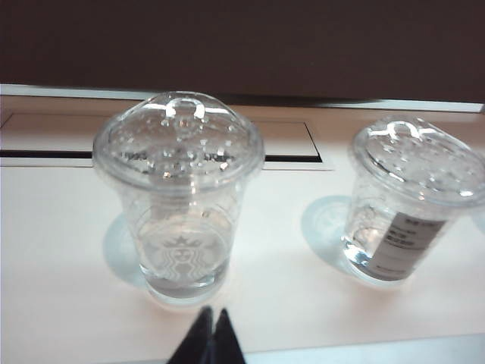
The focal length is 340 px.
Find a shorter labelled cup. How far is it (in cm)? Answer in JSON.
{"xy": [409, 201], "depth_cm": 21.6}
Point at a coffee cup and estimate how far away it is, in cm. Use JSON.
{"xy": [179, 195], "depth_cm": 17.5}
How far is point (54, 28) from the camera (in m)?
0.406
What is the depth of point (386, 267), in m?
0.267
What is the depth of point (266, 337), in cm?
24.0
